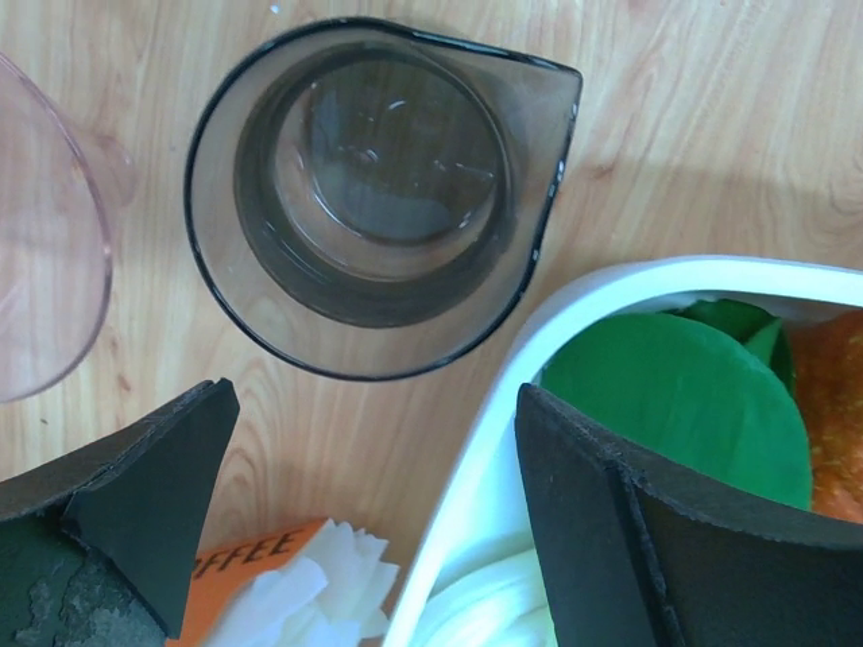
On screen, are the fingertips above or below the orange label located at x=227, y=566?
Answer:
above
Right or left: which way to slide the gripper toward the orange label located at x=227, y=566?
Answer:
left
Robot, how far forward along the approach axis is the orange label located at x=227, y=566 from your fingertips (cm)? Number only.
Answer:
1.1
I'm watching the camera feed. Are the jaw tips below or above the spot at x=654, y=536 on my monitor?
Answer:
above
